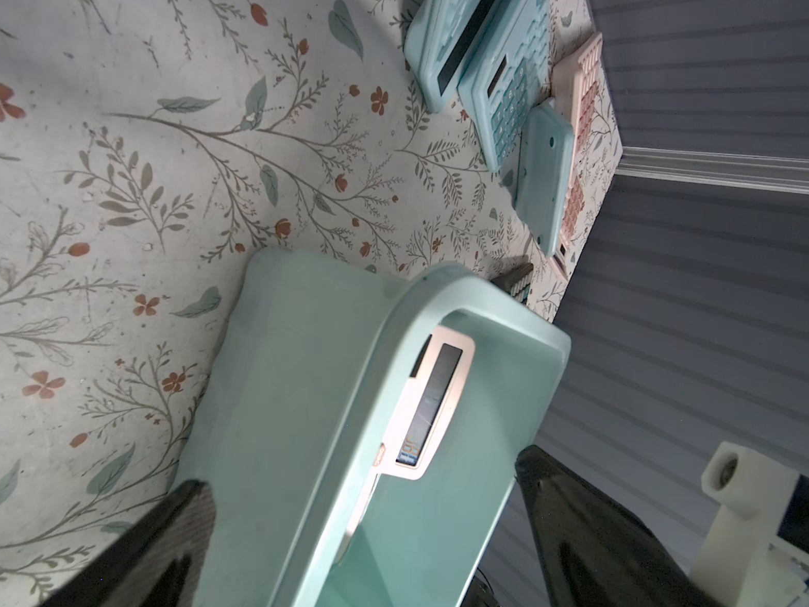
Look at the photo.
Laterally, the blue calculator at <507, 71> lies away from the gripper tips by 4 inches right.
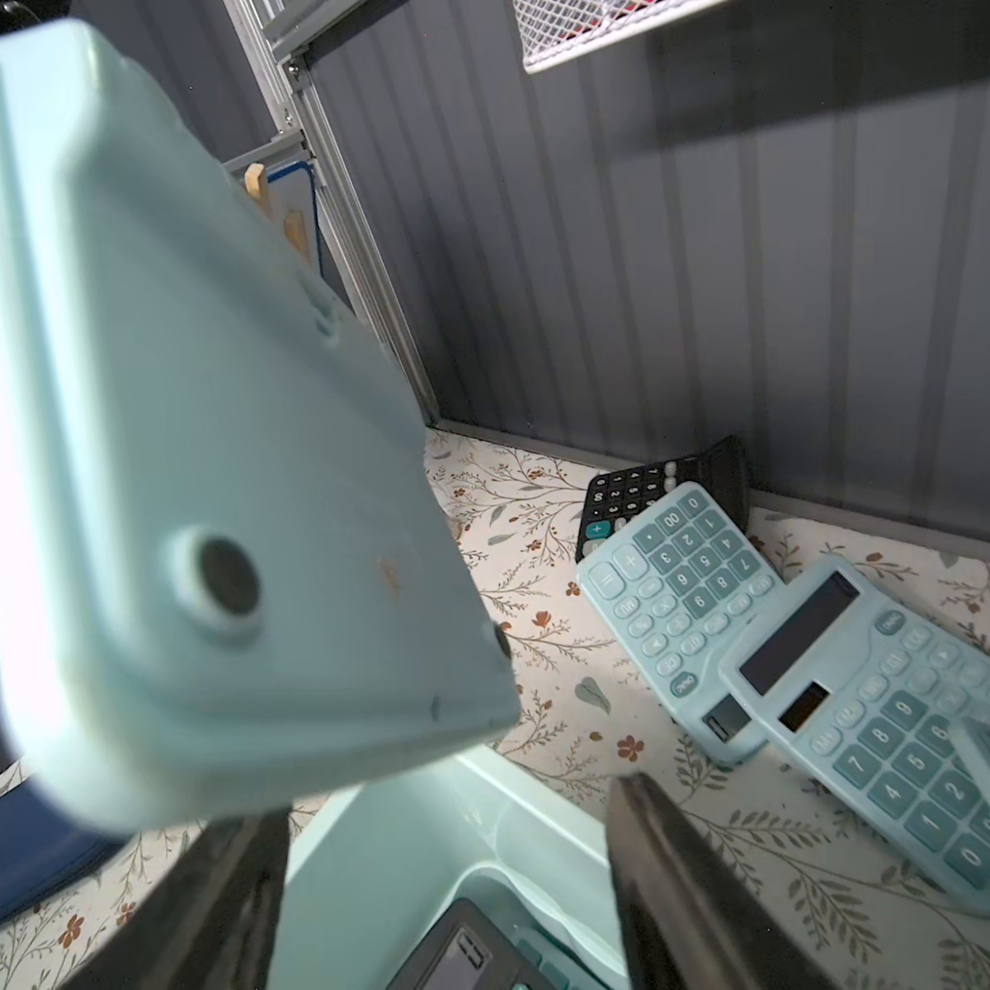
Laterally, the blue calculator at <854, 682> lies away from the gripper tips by 9 inches right.
